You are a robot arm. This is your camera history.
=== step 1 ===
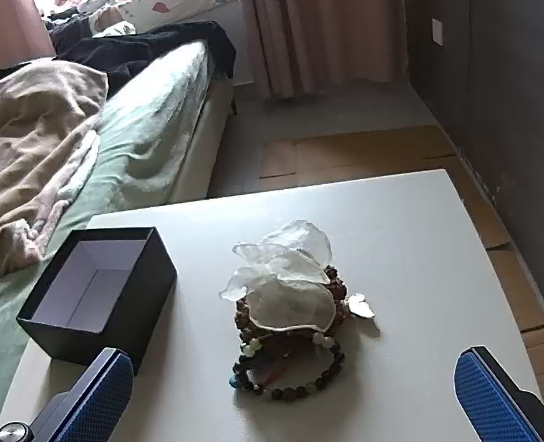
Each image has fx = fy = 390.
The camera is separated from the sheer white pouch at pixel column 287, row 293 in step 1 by 25.4 cm.
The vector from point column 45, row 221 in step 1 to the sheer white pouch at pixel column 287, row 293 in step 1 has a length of 40.4 cm.
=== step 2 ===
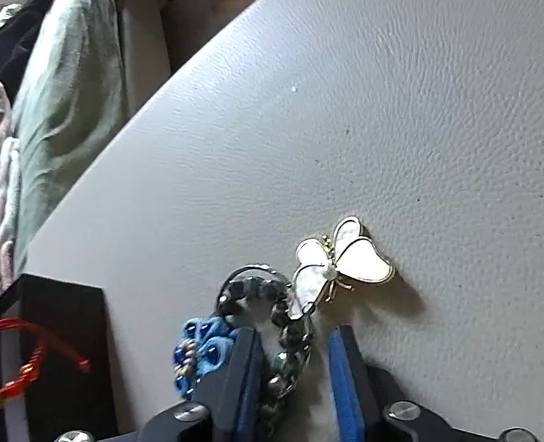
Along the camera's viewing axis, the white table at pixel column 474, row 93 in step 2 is 11.7 cm out.
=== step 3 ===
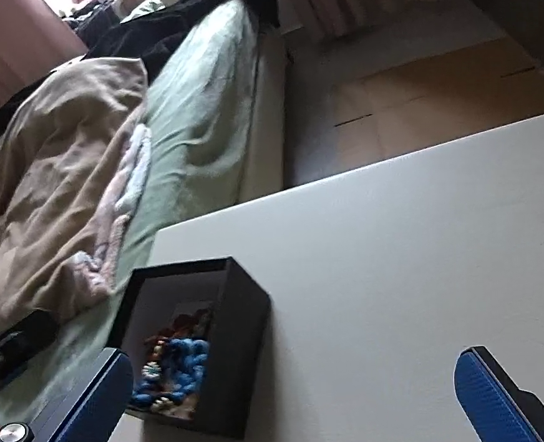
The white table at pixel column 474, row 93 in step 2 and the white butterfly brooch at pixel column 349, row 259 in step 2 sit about 7.4 cm from each other.
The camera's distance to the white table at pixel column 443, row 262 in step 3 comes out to 24.2 cm.
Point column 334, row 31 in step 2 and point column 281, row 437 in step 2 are 17.7 cm apart.
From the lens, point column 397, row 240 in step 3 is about 27.1 cm away.
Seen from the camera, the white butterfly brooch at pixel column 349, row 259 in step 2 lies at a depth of 12.8 cm.
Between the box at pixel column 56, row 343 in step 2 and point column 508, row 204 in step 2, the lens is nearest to point column 508, row 204 in step 2.
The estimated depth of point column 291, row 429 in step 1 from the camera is 22.4 cm.
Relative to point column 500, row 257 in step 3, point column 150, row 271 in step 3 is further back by 8.1 cm.
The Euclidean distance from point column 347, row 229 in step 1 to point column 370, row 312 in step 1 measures 10.3 cm.
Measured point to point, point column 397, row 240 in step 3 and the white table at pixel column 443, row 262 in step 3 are 4.0 cm apart.
